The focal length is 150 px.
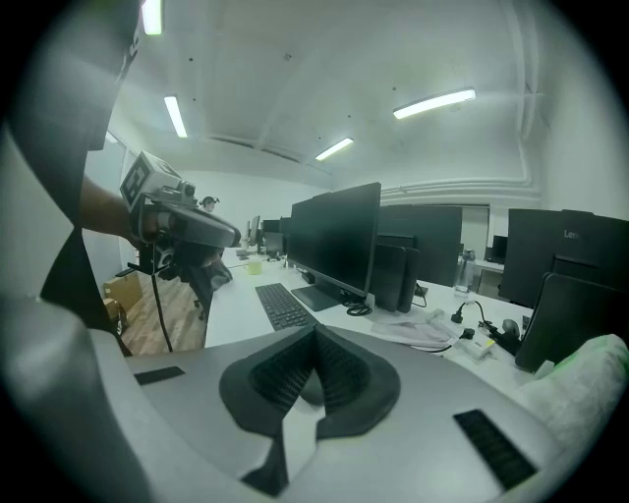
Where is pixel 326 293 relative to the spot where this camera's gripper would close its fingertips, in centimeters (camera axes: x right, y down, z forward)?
(5.9, 13.3, 56.5)

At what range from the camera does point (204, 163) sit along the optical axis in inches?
114.47

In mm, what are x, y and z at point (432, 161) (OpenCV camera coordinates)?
(2299, -1796, 2182)

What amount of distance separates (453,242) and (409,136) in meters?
3.497

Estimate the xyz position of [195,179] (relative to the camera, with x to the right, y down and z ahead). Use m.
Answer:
(-2.967, -1.820, 2.836)

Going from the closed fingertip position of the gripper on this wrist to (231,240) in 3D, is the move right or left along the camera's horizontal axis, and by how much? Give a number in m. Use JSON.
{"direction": "left", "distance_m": 0.085}

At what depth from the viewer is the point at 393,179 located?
3.006 m

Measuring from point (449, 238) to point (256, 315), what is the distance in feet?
2.578

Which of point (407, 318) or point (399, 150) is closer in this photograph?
point (407, 318)

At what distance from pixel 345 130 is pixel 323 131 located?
0.517 metres

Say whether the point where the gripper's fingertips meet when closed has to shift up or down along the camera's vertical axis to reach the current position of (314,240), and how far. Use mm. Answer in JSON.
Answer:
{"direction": "up", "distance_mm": 106}

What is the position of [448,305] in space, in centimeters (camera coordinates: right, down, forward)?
(61.3, 24.0, 52.7)

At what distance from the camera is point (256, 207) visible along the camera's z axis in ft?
12.163

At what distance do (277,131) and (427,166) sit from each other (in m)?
3.475

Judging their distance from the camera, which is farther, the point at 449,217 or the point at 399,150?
the point at 399,150

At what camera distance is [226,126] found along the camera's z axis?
2.570m

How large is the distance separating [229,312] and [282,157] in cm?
478.2

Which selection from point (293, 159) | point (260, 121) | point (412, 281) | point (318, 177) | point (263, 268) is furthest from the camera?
point (318, 177)

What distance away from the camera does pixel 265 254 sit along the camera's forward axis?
1.673 meters

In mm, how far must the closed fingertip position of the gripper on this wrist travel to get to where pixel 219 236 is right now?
124

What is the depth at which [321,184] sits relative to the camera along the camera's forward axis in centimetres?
474.1

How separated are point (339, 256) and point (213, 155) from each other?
4.491 m

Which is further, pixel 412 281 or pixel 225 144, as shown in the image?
pixel 225 144

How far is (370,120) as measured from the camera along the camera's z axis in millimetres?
2365

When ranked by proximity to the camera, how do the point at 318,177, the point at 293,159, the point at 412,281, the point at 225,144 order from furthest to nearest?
1. the point at 318,177
2. the point at 293,159
3. the point at 225,144
4. the point at 412,281

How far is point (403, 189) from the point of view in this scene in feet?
9.024

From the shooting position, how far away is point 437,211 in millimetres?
493
